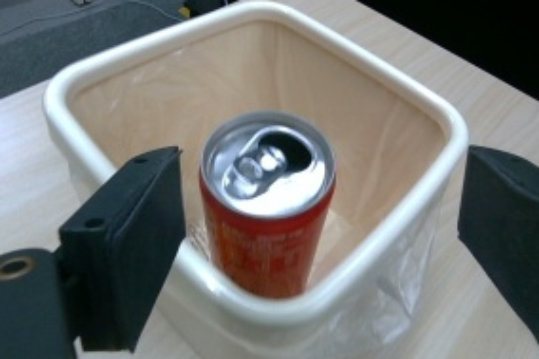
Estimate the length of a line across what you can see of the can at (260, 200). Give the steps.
Physical size ≈ 5.1 cm
Edges: (200, 184), (324, 218)
Size in the image = √((324 - 200)² + (218 - 184)²) = 129 px
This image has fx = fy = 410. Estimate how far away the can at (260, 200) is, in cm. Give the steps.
Depth = focal length · physical size / size in the image = 410 · 5.1 / 129 = 16.2 cm
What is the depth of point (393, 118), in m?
0.24
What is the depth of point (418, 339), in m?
0.28
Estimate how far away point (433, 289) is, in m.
0.31
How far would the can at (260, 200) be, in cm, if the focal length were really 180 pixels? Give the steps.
Depth = focal length · physical size / size in the image = 180 · 5.1 / 129 = 7.1 cm
